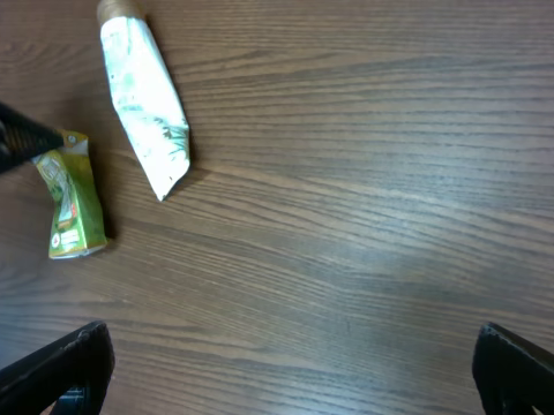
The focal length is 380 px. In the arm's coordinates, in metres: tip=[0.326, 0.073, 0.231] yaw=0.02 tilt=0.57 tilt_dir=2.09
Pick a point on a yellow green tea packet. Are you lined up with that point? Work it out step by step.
Yellow green tea packet: pixel (77, 229)
Where the gripper would land: (374, 264)
Error right in the image: about -0.294 m
Error up in the image: about 0.027 m
Image right, in the arm's axes = (cos(yaw), sin(yaw)) = (cos(0.02), sin(0.02)) = (1.000, 0.020)
Image up, in the arm's axes = (-sin(yaw), cos(yaw)) = (-0.020, 1.000)
Move = error right * image right + error up * image up = -0.294 * (1.000, 0.020) + 0.027 * (-0.020, 1.000) = (-0.295, 0.021) m
New position = tip + move = (0.326, 0.073) + (-0.295, 0.021) = (0.031, 0.094) m
Length of the move = sqrt((-0.295)^2 + 0.021^2) = 0.296 m
Lined up (within 0.02 m)? 0.296 >= 0.02, so no
